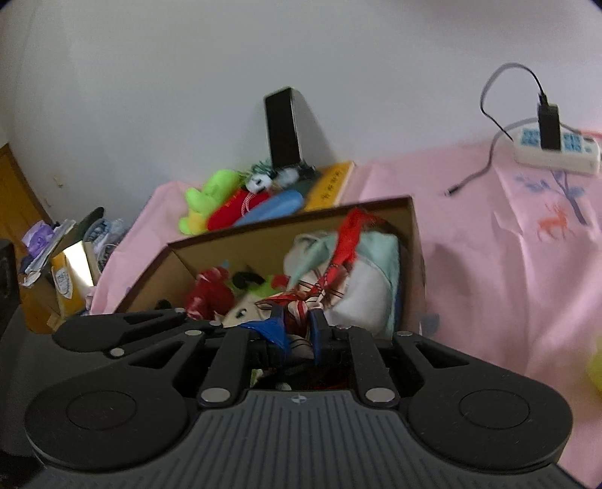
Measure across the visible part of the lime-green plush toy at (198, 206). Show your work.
Real size ≈ 18.8 cm
Opposite edges: (180, 231), (227, 169)
Size in pixels = √((227 - 180)² + (231 - 169)²) = 78 px
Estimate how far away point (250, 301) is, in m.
0.263
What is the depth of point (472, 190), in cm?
34.9
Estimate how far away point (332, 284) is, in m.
0.167
